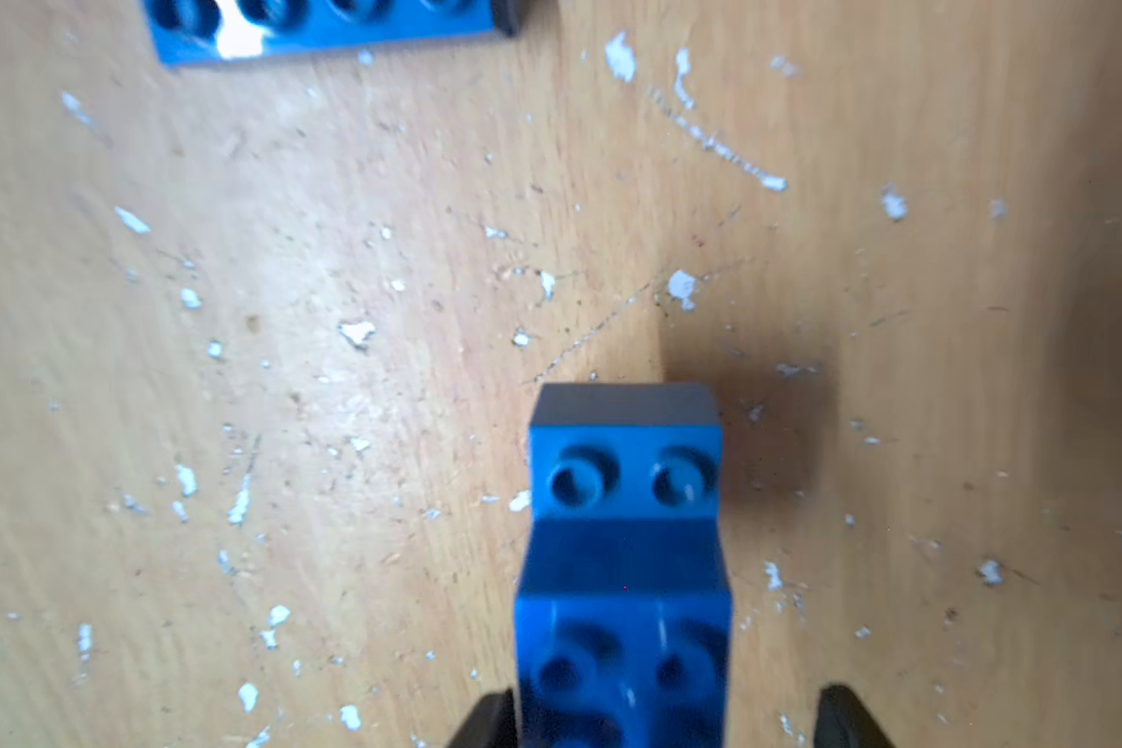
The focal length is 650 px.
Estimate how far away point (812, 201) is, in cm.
15.0
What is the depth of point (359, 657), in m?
0.186
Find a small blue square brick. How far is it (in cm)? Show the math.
Location: (625, 687)
Opposite edges: (517, 589), (730, 589)
Apparent size = 730 - 517 = 213 px
Actual size ≈ 3.1 cm
Depth = focal length * actual size / apparent size = 650 * 3.1 / 213 = 9.5 cm
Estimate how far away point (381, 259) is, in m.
0.151
